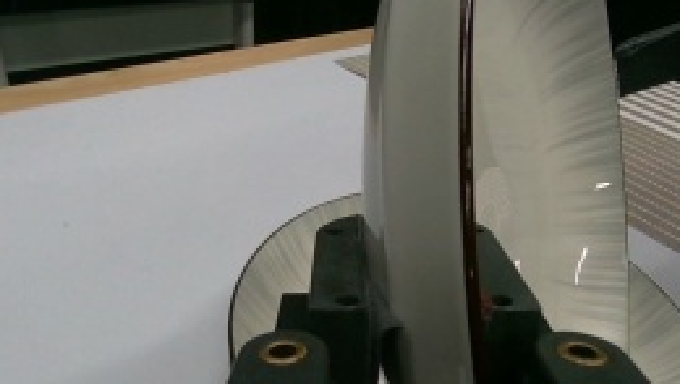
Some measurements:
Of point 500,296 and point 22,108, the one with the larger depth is point 22,108.
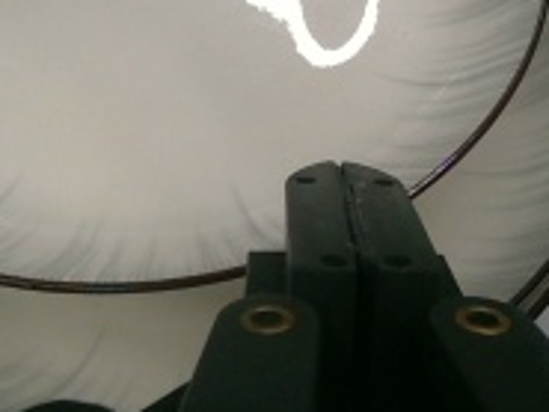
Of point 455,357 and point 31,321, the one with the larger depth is point 31,321.
